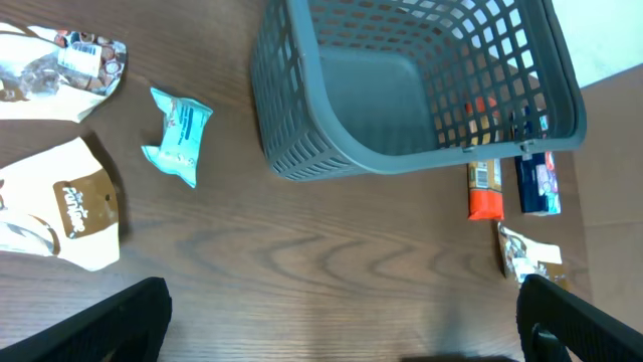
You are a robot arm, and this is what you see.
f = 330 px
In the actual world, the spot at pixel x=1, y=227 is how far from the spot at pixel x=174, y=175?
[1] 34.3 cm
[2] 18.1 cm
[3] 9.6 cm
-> [2]
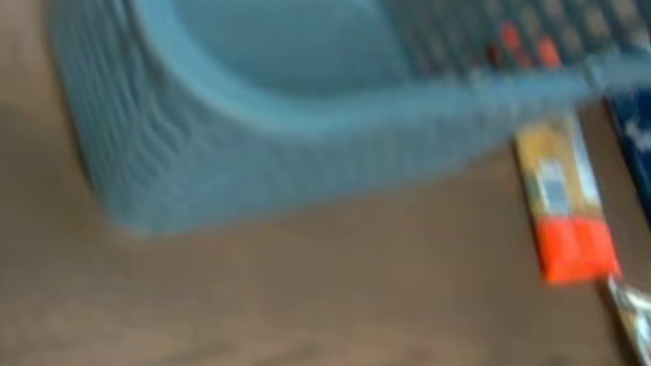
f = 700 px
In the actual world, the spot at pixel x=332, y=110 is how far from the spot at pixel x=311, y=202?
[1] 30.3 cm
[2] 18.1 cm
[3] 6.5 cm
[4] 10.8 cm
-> [1]
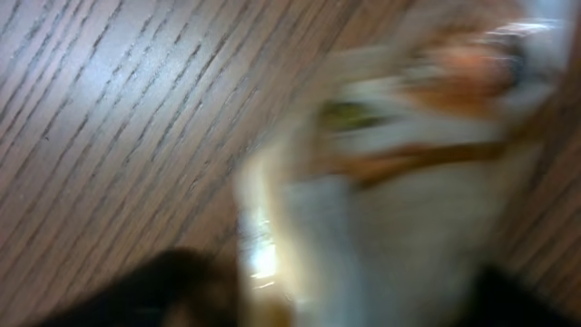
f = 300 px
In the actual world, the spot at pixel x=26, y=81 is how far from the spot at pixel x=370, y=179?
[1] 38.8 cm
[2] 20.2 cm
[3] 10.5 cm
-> [3]
